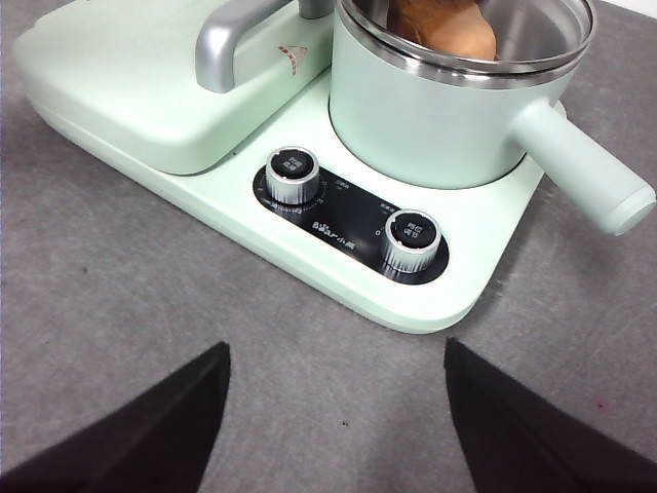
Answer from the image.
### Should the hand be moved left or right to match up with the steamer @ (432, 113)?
Right

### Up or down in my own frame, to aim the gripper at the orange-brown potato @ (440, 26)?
Up

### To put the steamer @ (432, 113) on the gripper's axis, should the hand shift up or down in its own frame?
Up

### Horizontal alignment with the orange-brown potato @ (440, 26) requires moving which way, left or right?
Right

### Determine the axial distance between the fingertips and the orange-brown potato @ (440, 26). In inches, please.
8 in

